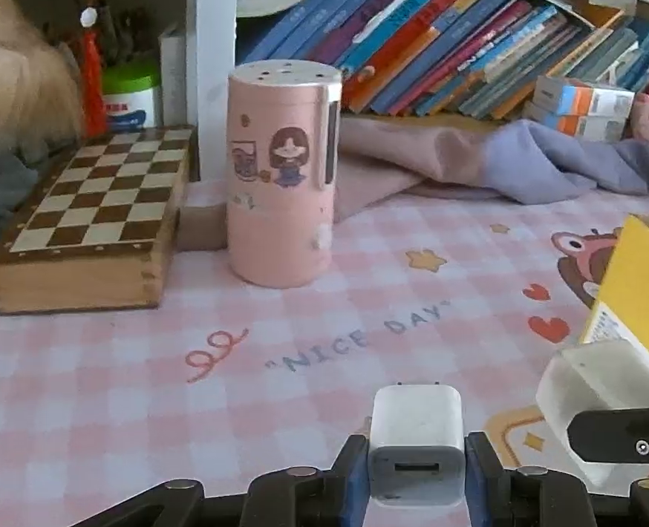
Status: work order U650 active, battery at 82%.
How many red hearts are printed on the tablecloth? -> There are two red hearts on the tablecloth.
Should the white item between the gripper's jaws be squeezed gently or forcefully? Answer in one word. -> Gently
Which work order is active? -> The active work order is U650.
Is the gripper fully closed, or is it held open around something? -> The gripper is partly open, with its jaws on either side of a white USB plug.
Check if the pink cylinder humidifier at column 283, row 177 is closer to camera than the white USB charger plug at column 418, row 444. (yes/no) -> no
